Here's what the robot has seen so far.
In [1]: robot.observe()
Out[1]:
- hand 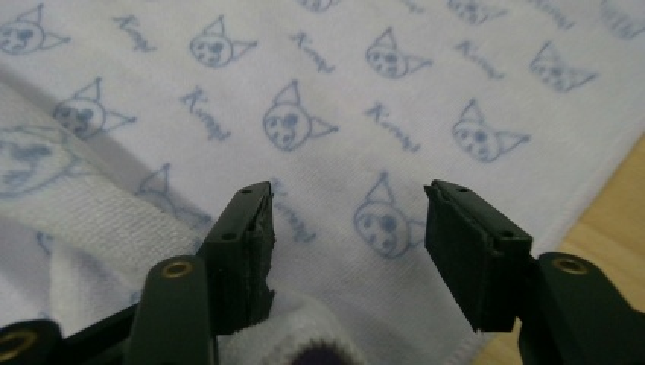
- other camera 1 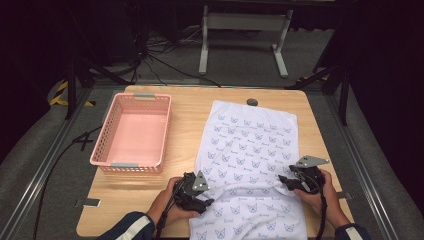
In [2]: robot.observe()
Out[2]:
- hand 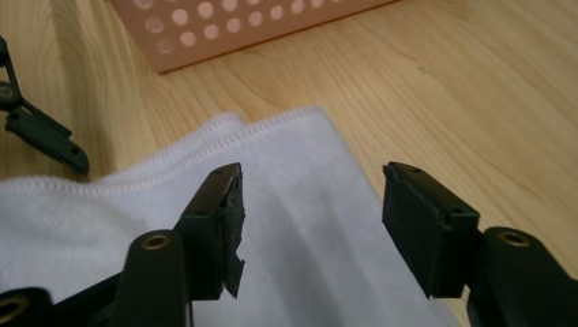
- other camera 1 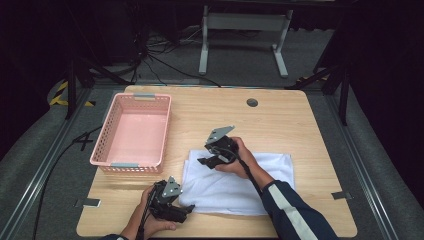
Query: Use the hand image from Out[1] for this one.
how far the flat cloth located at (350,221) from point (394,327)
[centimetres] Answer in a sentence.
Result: I'd say 4.0 cm.
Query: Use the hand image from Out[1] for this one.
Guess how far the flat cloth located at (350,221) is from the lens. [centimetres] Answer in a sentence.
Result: The depth is 12.8 cm.
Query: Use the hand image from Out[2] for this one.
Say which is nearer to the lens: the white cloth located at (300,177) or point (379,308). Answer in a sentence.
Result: Pretty sure it's point (379,308).
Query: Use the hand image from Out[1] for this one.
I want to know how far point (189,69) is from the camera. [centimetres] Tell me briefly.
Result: Looks like 16.0 cm.
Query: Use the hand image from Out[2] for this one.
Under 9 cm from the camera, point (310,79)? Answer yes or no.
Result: no
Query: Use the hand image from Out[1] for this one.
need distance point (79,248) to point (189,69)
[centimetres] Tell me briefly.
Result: Somewhere around 9.8 cm.
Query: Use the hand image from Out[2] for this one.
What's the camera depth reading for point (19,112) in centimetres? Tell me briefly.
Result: About 13.8 cm from the camera.
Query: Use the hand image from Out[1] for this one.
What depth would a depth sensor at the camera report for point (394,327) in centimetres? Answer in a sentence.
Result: Point (394,327) sits about 10.9 cm away.
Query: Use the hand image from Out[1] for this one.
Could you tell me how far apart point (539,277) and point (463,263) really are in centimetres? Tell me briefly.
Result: About 1.8 cm.
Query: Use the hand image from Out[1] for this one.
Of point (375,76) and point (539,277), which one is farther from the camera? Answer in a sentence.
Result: That would be point (375,76).
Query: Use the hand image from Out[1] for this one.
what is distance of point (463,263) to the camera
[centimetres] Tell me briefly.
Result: 8.0 cm, roughly.
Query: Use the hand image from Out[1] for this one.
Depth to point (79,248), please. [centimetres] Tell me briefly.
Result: Roughly 9.6 cm.
